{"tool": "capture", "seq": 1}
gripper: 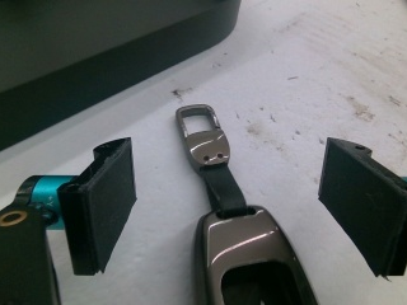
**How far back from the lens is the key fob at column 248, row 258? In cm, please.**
about 9.5 centimetres

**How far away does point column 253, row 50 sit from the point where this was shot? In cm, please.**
about 20.5 centimetres

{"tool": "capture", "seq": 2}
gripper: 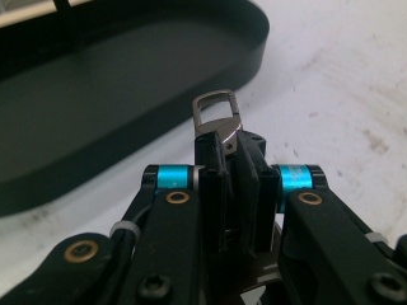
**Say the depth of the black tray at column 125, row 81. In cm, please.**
about 22.7 centimetres

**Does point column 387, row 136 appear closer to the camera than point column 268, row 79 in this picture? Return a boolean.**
true

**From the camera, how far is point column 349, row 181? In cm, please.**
about 17.5 centimetres

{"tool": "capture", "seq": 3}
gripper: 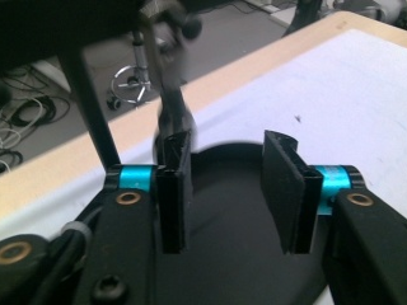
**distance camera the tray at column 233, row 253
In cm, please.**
about 22.6 centimetres

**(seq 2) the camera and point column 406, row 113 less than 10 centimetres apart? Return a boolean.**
false

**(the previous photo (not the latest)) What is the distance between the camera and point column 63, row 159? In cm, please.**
about 14.3 centimetres

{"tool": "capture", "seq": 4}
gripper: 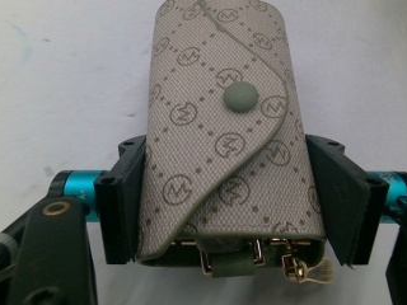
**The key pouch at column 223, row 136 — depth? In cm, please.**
about 7.1 centimetres

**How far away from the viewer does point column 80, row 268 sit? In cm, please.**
about 4.9 centimetres

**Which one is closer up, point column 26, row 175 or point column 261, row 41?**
point column 261, row 41

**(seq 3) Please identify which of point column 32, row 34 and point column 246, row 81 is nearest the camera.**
point column 32, row 34

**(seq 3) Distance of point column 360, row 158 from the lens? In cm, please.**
about 30.2 centimetres

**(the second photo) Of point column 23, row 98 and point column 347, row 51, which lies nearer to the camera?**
point column 23, row 98

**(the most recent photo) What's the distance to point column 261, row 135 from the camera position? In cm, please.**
about 7.0 centimetres

